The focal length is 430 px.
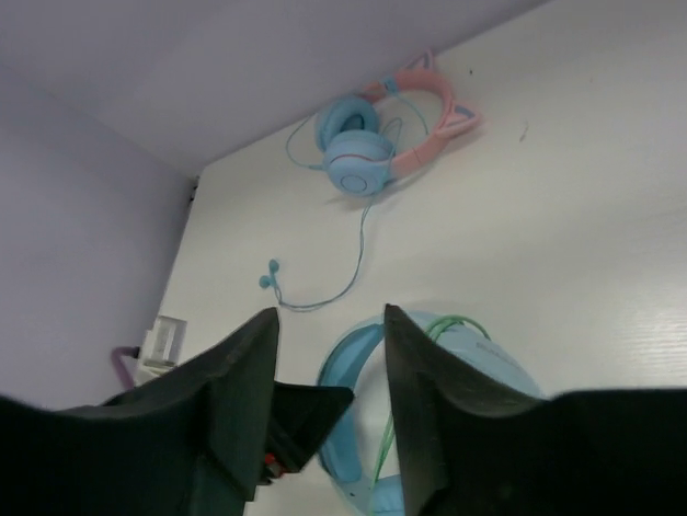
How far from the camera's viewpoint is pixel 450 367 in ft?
0.300

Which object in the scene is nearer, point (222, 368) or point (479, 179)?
point (222, 368)

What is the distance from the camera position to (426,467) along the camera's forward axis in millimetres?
64

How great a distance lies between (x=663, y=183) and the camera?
0.352 m

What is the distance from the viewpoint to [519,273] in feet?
1.304

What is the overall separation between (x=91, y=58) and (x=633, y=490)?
843 millimetres

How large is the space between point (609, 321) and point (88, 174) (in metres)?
0.849

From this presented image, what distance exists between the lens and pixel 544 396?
34.0cm

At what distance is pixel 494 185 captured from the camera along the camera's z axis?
0.453m

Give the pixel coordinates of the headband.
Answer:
(354, 379)

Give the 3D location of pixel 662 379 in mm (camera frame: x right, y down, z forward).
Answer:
(225, 86, 300)

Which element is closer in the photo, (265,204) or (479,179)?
(479,179)

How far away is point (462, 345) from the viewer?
314 mm

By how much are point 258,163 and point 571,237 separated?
0.552m

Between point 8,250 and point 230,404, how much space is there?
0.787m

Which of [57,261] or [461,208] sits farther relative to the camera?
[57,261]

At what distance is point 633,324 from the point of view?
325 millimetres

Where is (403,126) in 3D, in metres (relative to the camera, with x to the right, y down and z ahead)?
(0.079, -0.172, 0.567)
